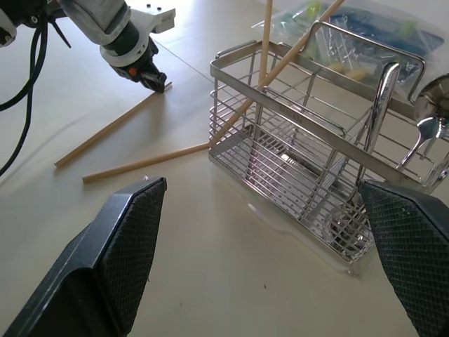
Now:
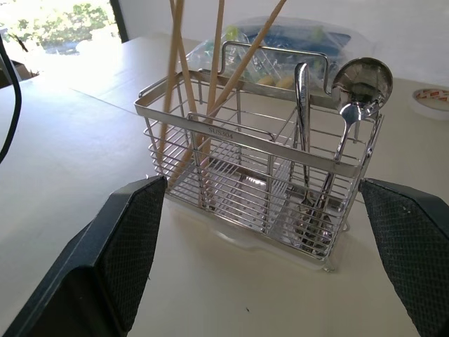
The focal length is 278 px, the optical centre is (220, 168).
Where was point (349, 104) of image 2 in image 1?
[431, 118]
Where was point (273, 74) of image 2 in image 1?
[345, 63]
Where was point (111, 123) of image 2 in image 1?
[172, 74]
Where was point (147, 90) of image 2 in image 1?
[225, 53]
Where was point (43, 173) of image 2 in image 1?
[102, 106]
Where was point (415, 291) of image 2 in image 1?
on the gripper
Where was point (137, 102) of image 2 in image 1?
[213, 63]
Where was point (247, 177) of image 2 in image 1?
[294, 163]
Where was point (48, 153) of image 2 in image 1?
[109, 89]
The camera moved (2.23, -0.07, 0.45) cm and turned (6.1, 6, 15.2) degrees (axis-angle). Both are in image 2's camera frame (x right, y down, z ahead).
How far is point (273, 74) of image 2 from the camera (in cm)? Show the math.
Match in image 1: (345, 63)
Lens distortion: small
Corrected for the turn = (345, 63) rotated by (-6.1, -6, -15.2) degrees = (282, 75)
Parallax in x = 282 − 273 = 9 px, too small to triangulate
Depth ≈ 52.3 cm
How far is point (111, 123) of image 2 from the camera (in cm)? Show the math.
Match in image 1: (172, 74)
Lens distortion: small
Corrected for the turn = (172, 74) rotated by (-6.1, -6, -15.2) degrees = (124, 123)
Parallax in x = 124 − 111 = 13 px
Pixels from centre = 124 − 220 = -96 px
Depth = (focal length × move right − pixels from centre × move ahead) ÷ parallax = (278 × 2.23 − (-96) × 0.45) ÷ 13 = (619.94 − (-43.2)) ÷ 13 = 663.14 ÷ 13 = 51.0 cm
